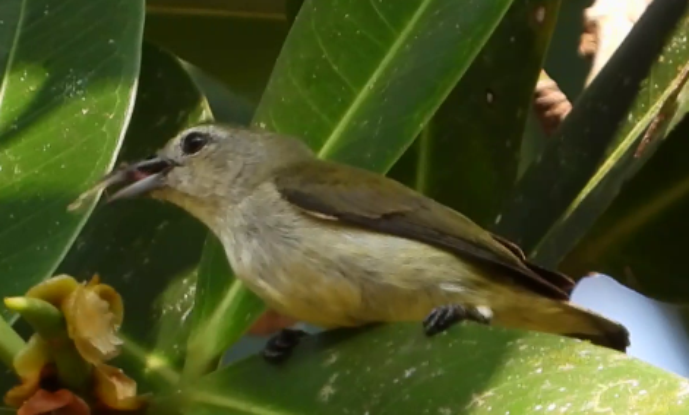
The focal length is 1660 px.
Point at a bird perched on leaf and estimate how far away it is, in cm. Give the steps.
Location: (351, 243)
Opposite edges: (132, 164), (628, 339)
Apparent span = √((628 − 132)² + (339 − 164)²) = 526 px
True span ≈ 8.3 cm
Distance = focal length × true span / apparent span = 1660 × 8.3 / 526 = 26.2 cm
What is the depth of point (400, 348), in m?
0.221
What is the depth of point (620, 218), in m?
0.312
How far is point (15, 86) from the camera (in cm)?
27.1
